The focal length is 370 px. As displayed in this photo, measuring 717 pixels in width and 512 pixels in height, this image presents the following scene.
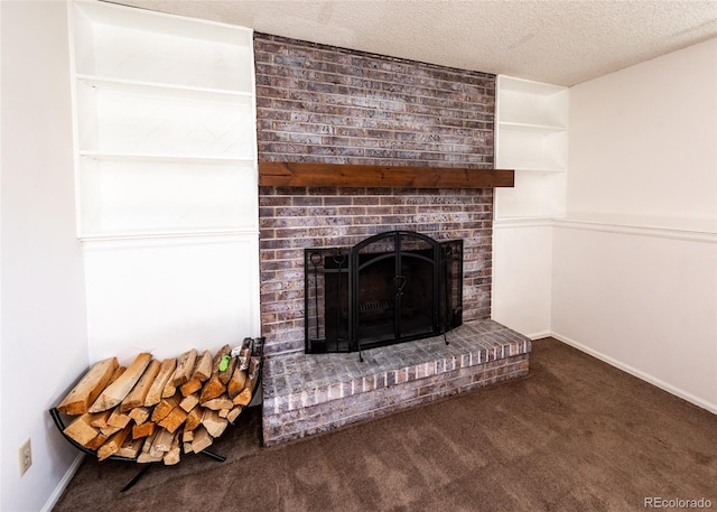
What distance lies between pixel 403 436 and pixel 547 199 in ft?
8.76

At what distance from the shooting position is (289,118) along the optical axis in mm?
2439

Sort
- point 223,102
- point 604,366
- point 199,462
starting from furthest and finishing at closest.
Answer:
point 604,366 > point 223,102 > point 199,462

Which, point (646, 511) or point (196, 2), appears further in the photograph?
point (196, 2)

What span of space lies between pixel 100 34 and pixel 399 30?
5.76 feet

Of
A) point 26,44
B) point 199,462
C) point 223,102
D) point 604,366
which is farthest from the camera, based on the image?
point 604,366

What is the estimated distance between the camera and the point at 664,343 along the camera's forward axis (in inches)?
104

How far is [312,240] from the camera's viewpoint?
2.56m

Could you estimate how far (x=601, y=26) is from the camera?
2215 millimetres

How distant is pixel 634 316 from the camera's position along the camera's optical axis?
9.36 feet

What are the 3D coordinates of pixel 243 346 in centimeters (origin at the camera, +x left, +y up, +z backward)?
(71, -56, -227)

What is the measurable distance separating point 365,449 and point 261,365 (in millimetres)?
757

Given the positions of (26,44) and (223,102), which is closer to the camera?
(26,44)

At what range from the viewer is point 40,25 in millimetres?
1677

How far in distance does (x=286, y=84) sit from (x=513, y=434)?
8.50ft

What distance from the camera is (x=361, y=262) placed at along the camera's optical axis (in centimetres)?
260

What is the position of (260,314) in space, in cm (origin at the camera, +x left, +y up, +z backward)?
(66, -39, -247)

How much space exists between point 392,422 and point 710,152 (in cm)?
270

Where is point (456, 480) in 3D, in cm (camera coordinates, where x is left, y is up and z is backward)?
(-48, -111, -181)

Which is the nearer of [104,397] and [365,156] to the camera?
[104,397]

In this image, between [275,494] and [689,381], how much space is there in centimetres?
278

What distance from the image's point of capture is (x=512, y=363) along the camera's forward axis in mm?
2773

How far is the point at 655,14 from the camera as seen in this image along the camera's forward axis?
2049 millimetres
